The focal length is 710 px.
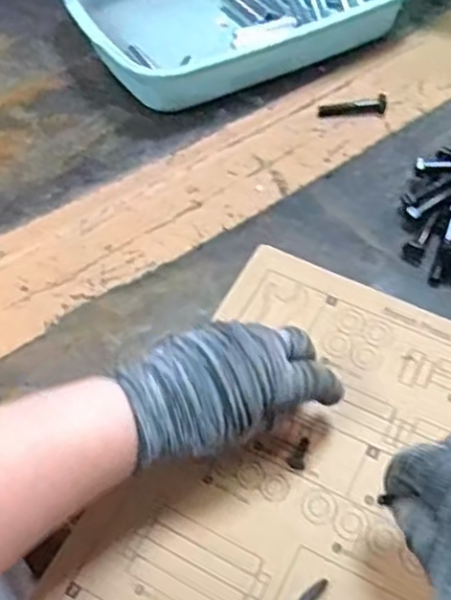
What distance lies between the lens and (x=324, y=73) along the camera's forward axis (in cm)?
69.8

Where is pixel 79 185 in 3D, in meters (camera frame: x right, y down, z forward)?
(-0.125, -0.098, 0.599)

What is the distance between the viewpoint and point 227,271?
1.761ft

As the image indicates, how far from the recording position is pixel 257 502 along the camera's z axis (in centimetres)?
41.2

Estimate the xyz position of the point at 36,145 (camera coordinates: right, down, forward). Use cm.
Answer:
(-17.2, -14.0, 63.3)

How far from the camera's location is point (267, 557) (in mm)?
393

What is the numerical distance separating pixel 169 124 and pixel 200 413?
367 mm

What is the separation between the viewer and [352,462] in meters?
0.43

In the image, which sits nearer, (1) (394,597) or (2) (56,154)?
(1) (394,597)

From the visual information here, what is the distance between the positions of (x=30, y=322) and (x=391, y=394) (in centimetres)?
25.7

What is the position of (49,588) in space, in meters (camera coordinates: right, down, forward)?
(-0.096, 0.157, 0.379)

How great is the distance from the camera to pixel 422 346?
1.572 feet

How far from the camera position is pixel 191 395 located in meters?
0.36

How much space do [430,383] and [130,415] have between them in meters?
0.21

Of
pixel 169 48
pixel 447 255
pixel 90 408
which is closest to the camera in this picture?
pixel 90 408

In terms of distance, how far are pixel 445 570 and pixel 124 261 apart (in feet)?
1.08

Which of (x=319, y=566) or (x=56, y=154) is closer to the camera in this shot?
(x=319, y=566)

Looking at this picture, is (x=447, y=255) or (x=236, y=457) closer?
(x=236, y=457)

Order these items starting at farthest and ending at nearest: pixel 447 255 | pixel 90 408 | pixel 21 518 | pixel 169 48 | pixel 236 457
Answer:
1. pixel 169 48
2. pixel 447 255
3. pixel 236 457
4. pixel 90 408
5. pixel 21 518

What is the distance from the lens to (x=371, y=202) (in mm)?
579

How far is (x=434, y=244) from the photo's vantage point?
540mm

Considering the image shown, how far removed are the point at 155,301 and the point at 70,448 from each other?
209 millimetres

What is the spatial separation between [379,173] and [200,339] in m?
0.29
